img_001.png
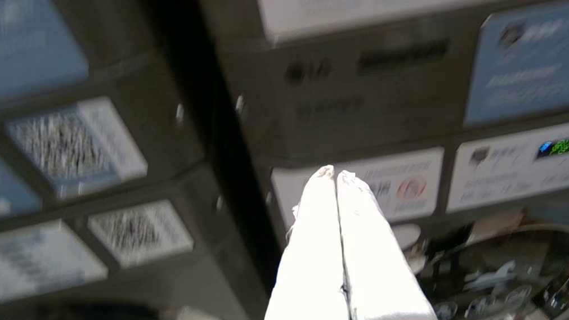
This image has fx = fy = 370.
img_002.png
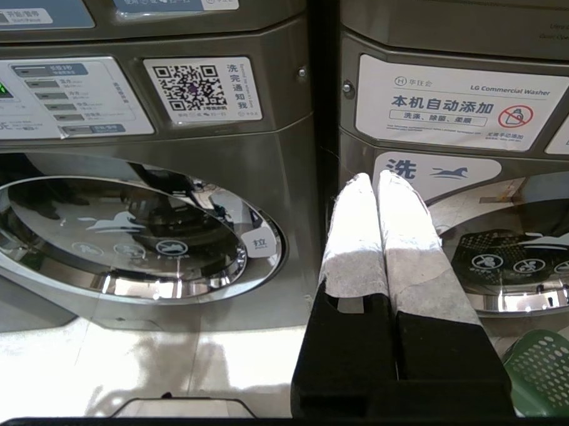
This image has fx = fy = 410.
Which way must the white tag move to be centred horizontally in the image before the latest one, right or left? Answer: right
